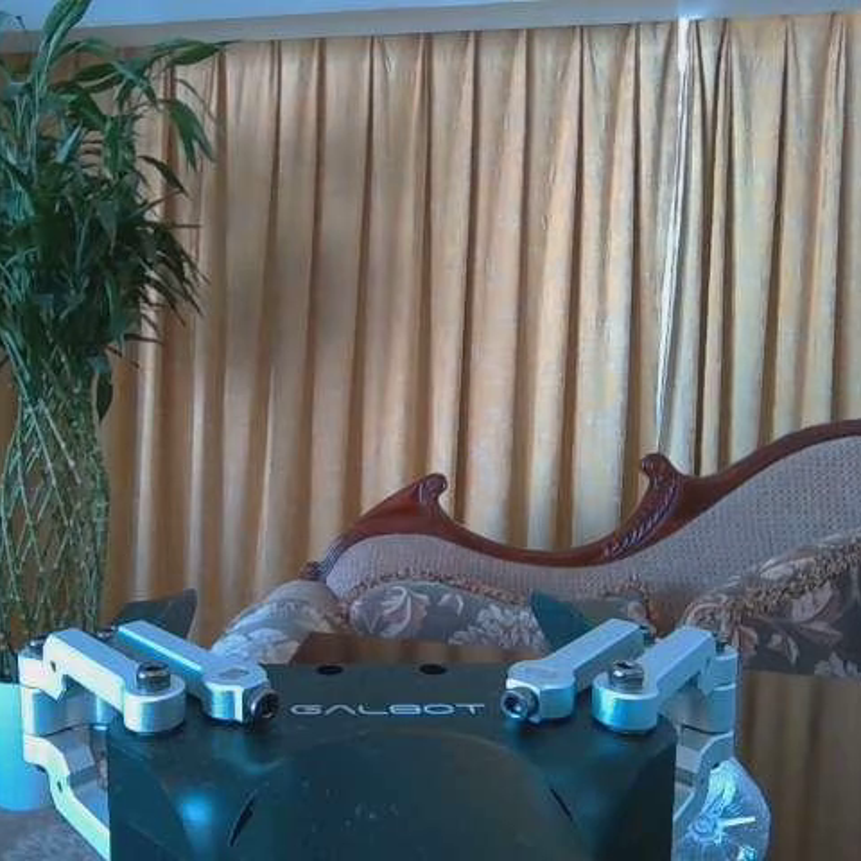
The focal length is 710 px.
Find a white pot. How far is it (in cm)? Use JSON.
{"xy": [6, 752], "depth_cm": 179.5}
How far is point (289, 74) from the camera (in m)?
2.443
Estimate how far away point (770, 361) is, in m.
2.256
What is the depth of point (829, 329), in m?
2.212
